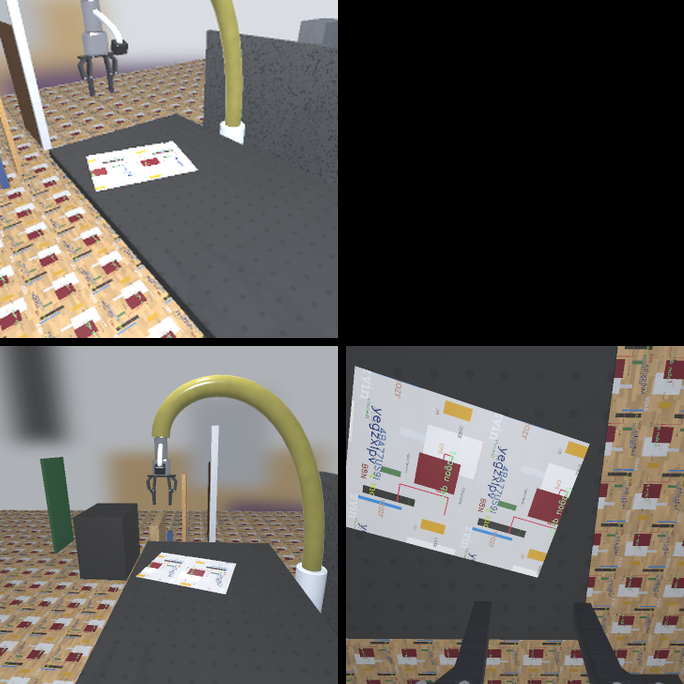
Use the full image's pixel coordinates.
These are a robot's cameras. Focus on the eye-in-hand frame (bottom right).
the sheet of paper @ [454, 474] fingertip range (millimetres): 249
